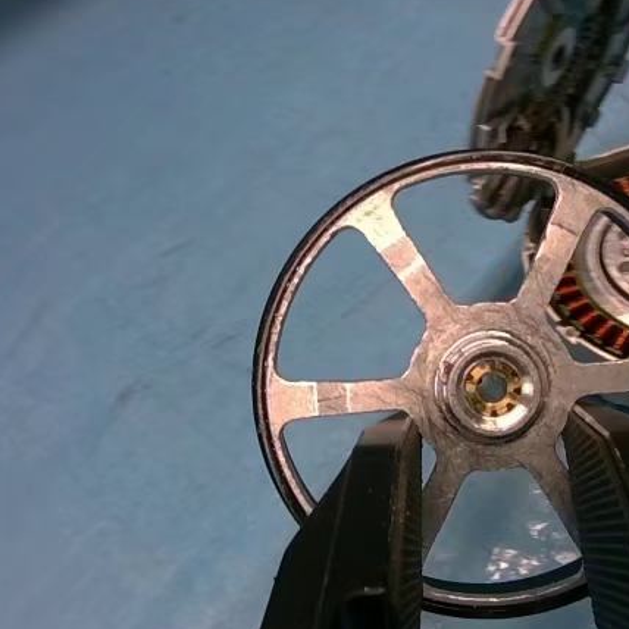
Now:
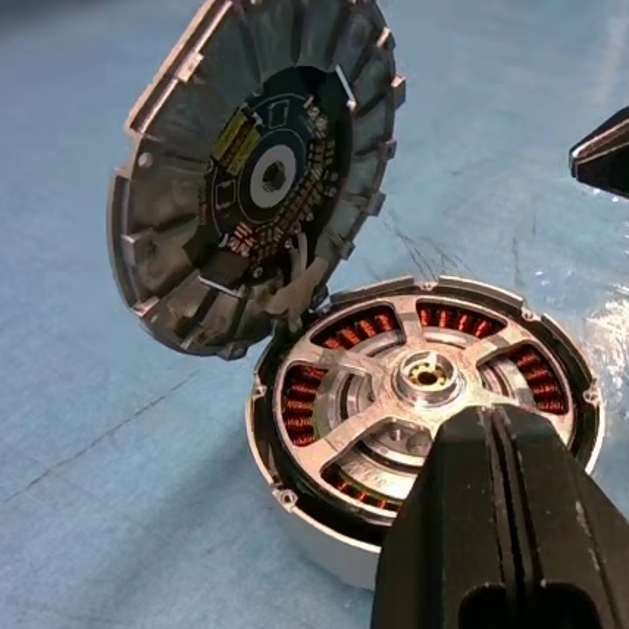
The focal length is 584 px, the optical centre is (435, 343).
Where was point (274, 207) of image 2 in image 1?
[553, 86]
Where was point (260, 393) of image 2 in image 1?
[531, 249]
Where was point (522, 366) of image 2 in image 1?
out of view
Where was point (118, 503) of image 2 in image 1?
[412, 332]
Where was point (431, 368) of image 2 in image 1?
out of view
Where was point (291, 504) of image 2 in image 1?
[569, 336]
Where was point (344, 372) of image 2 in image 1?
[600, 231]
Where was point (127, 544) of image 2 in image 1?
hidden
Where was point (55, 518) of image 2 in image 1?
[370, 341]
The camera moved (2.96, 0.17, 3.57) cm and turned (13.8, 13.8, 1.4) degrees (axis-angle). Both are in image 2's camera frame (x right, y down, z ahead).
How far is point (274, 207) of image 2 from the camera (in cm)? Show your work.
Match in image 1: (553, 86)
Lens distortion: small
Corrected for the turn = (553, 86) rotated by (-13.8, -13.8, -1.4) degrees = (403, 243)
Parallax in x = 403 - 274 = 129 px
Pixels from centre = 403 - 435 = -32 px
Depth = (focal length * move right - pixels from centre * move ahead) / parallax = (584 * 2.96 - (-32) * 3.57) / 129 = (1728.64 - (-114.24)) / 129 = 1842.88 / 129 = 14.3 cm
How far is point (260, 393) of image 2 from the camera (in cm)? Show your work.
Match in image 1: (531, 249)
Lens distortion: small
Corrected for the turn = (531, 249) rotated by (-13.8, -13.8, -1.4) degrees = (388, 391)
Parallax in x = 388 - 260 = 128 px
Pixels from centre = 388 - 435 = -47 px
Depth = (focal length * move right - pixels from centre * move ahead) / parallax = (584 * 2.96 - (-47) * 3.57) / 128 = (1728.64 - (-167.79)) / 128 = 1896.43 / 128 = 14.8 cm
